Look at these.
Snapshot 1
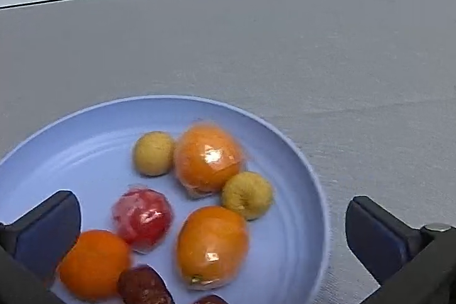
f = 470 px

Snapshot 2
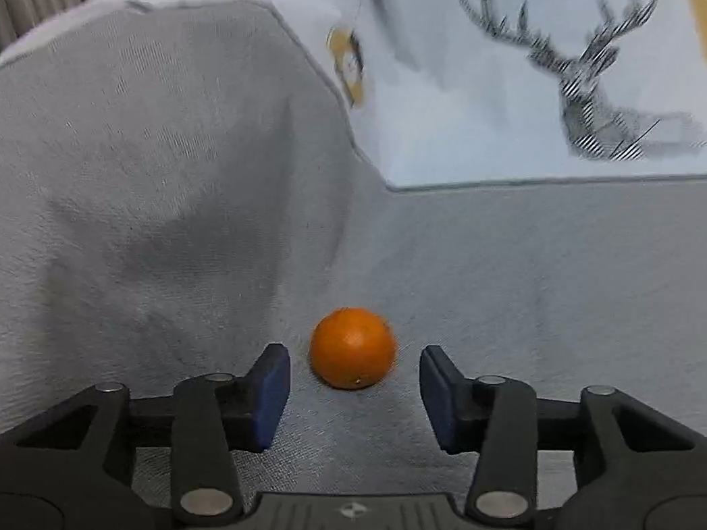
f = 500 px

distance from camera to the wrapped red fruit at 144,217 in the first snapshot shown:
22.9cm
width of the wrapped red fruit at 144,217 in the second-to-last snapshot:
3.1cm
